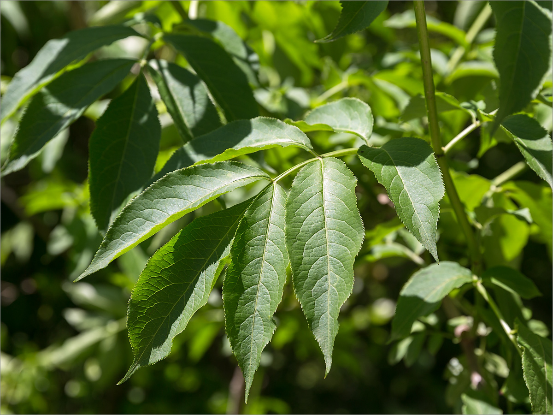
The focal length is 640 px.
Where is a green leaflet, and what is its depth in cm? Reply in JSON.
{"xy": [256, 278], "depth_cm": 28.5}
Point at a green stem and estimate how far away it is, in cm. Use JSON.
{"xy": [319, 157], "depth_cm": 31.7}
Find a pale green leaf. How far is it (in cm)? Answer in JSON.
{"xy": [322, 244], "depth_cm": 28.2}
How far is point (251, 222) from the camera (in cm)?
29.4
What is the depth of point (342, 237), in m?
0.283
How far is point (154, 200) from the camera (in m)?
0.295
